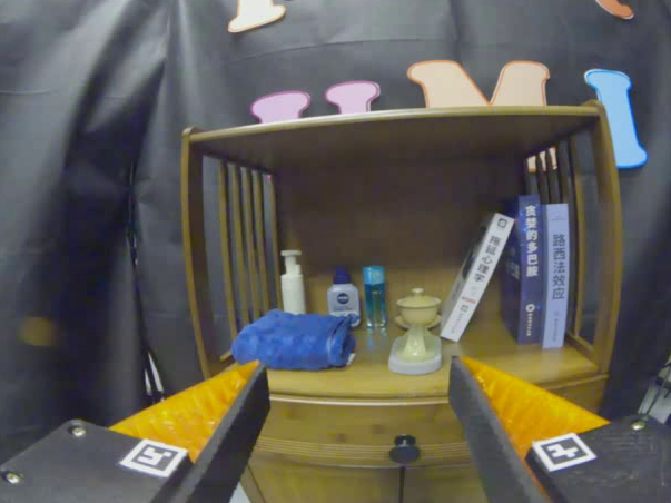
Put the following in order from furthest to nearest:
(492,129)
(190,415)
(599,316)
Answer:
(492,129) > (599,316) > (190,415)

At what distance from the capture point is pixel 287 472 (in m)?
0.45

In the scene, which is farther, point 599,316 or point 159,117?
point 159,117

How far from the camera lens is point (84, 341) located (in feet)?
2.12

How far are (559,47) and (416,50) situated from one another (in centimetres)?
41.1

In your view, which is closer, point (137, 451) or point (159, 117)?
point (137, 451)

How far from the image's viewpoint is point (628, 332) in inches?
30.07

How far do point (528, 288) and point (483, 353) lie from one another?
134 millimetres

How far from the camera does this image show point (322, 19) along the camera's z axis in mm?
780

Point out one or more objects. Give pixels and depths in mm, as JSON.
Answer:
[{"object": "cabinet countertop", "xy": [354, 377], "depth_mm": 478}, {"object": "closed drawer", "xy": [354, 426], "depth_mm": 419}, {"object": "blue towel", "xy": [294, 341], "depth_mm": 506}, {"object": "pale lidded cup", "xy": [418, 309], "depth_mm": 645}]

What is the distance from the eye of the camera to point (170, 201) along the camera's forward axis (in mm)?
813

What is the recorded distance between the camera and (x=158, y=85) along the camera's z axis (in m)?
0.81

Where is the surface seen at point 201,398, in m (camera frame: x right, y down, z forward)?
(-0.048, 0.060, 0.113)

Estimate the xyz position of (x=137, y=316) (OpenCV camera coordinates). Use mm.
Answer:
(-482, 188, 782)

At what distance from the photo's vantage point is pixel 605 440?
6.1cm

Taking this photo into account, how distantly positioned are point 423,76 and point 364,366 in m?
0.72

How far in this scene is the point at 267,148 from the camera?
52.4cm
